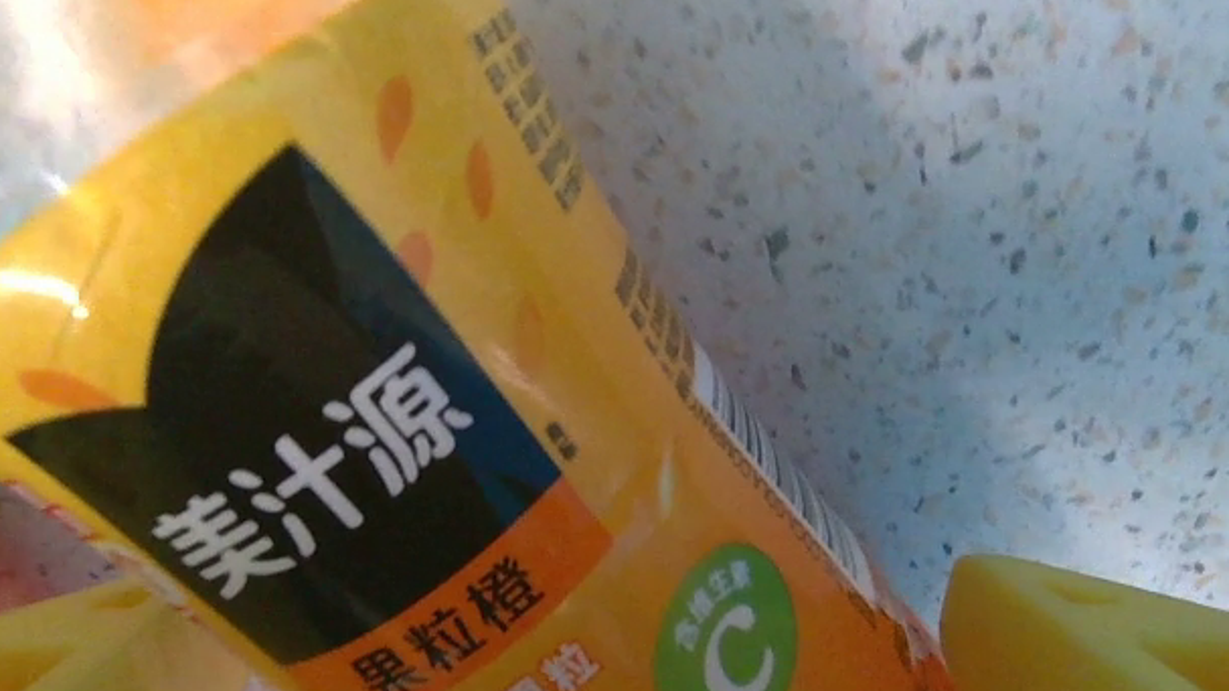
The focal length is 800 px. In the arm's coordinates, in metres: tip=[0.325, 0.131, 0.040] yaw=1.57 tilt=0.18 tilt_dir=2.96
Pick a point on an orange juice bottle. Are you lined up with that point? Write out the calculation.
Orange juice bottle: pixel (300, 313)
Spot straight below the gripper: (595, 594)
Error right in the image ≈ -0.022 m
Error up in the image ≈ 0.043 m
Image right, in the arm's axes = (cos(yaw), sin(yaw)) = (cos(1.57), sin(1.57)) = (0.001, 1.000)
Image up, in the arm's axes = (-sin(yaw), cos(yaw)) = (-1.000, 0.001)
Move = error right × image right + error up × image up = -0.022 × (0.001, 1.000) + 0.043 × (-1.000, 0.001) = (-0.043, -0.022) m
Target = tip + move = (0.325, 0.131) + (-0.043, -0.022) = (0.282, 0.109) m
Length of the move = √((-0.043)² + (-0.022)²) = 0.048 m
Lined up (within 0.02 m)? 0.048 ≥ 0.02, so no
